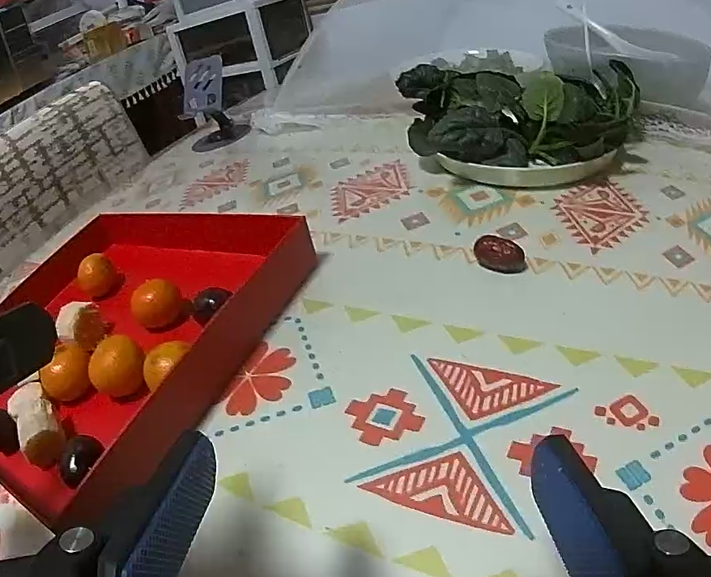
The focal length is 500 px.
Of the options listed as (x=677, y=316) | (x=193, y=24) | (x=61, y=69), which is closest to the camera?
(x=677, y=316)

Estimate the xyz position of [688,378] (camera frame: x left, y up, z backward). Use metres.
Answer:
(-0.159, -0.042, -0.196)

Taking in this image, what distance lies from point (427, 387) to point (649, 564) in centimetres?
16.9

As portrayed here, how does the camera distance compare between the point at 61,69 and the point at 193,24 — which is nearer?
the point at 61,69

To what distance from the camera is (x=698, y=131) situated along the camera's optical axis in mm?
367

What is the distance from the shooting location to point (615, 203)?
32.3cm

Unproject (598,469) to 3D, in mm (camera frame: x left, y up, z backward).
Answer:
(-99, -73, -175)

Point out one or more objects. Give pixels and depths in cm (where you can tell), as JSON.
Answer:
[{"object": "red tray", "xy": [250, 306], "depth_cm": 27.2}, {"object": "mesh food cover", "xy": [550, 14]}]

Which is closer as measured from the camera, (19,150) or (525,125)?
(525,125)

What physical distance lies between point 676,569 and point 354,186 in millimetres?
386

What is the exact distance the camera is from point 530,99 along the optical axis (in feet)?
1.157

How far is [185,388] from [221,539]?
7.6 cm

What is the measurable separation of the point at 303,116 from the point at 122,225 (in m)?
0.266

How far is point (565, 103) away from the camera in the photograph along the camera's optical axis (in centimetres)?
33.6

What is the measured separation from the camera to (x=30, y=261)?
46.7cm

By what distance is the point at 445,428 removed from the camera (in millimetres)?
211

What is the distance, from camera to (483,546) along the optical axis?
16.3 cm

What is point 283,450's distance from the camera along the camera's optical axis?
0.219m
